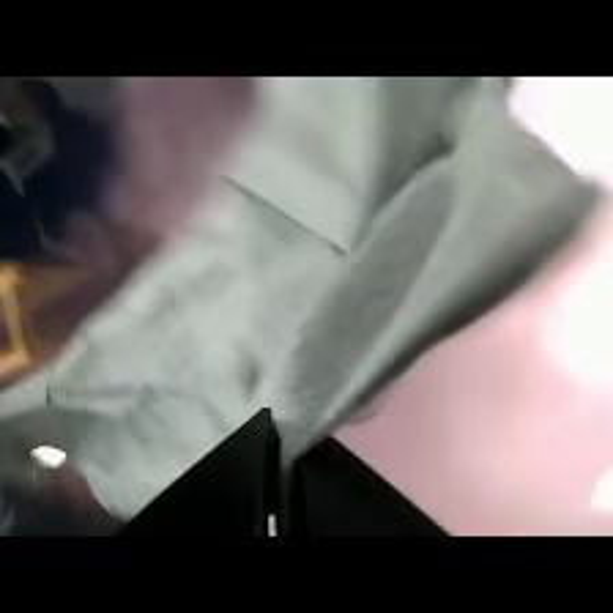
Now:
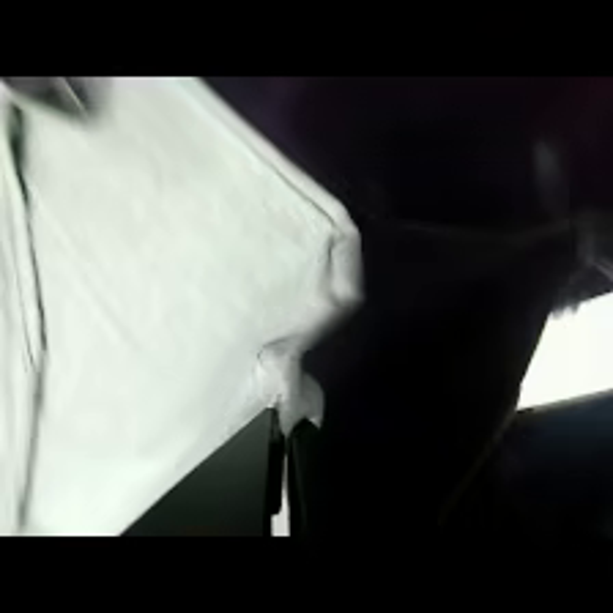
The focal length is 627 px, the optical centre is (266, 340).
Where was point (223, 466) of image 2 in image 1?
on the gripper
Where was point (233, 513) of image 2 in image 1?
on the gripper
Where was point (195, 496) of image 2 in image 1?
on the gripper
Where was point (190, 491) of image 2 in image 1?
on the gripper
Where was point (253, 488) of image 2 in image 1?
on the gripper
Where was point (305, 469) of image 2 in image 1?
on the gripper
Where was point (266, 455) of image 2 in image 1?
on the gripper
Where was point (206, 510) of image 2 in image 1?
on the gripper
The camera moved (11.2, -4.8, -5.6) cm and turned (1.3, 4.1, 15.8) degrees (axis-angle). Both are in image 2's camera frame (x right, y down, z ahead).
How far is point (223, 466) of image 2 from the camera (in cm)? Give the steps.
Match in image 1: it moves with the camera, so can't triangulate
Estimated depth ~ 12.6 cm
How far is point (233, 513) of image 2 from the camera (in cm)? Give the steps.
Match in image 1: it moves with the camera, so can't triangulate
Estimated depth ~ 10.7 cm
